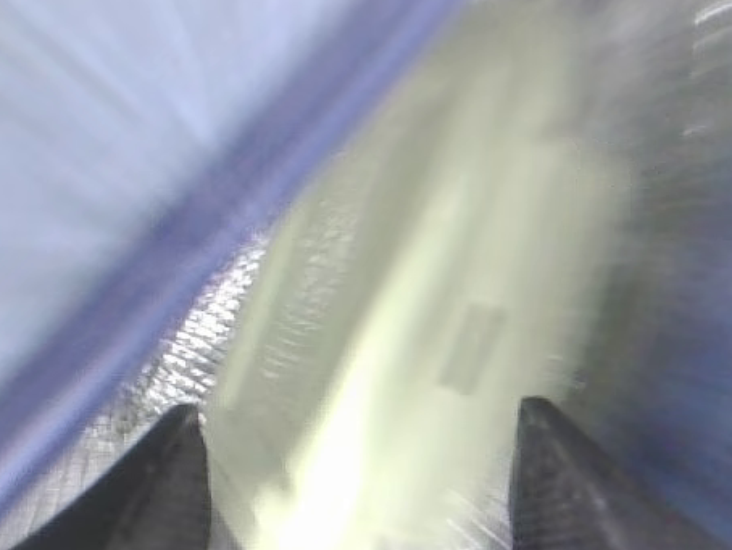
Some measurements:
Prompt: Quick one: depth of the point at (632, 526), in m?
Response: Maybe 0.083 meters.

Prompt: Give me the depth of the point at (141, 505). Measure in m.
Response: Around 0.087 meters.

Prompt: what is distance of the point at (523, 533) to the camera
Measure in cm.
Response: Roughly 10.7 centimeters from the viewpoint.

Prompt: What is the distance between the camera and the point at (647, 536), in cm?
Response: The camera is 8.2 centimeters from the point at (647, 536).

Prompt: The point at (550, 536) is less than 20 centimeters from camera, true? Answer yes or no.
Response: Yes.

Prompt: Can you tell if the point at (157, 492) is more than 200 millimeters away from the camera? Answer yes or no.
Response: No.

